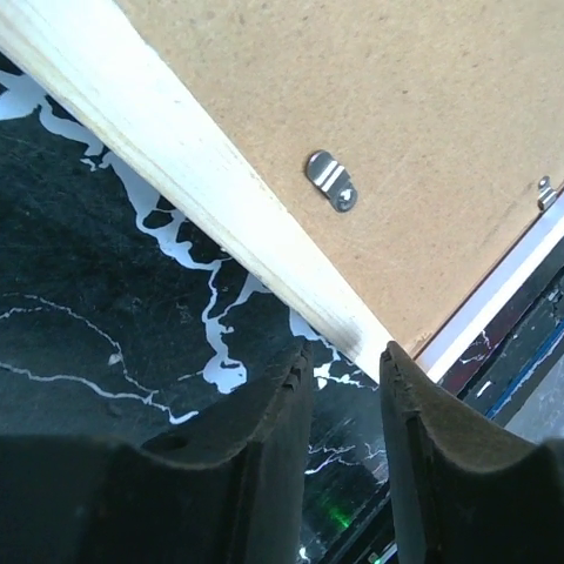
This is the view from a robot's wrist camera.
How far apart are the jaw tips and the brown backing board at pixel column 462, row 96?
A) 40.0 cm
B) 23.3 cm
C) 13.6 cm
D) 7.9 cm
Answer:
D)
